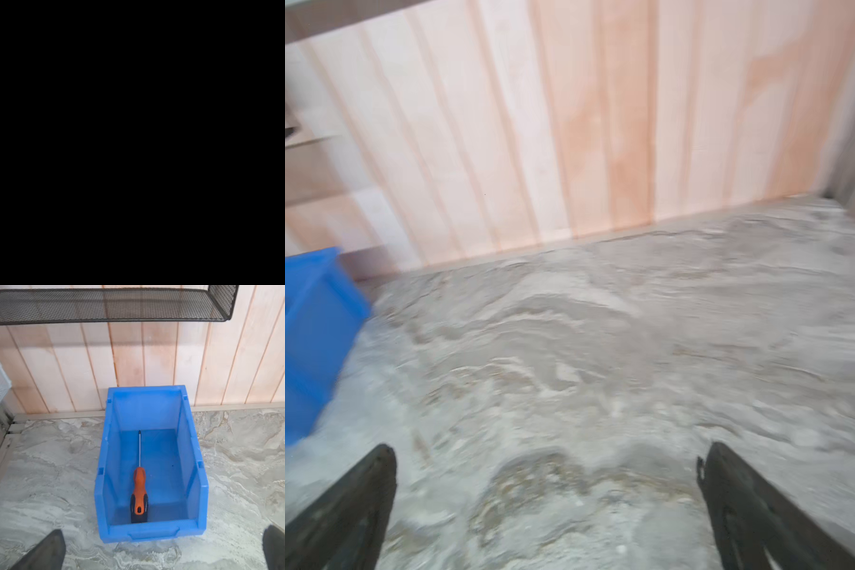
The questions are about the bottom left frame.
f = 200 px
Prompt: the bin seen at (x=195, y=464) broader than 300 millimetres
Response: no

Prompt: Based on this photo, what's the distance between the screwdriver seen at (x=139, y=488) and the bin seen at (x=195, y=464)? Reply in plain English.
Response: Close to 115 millimetres.

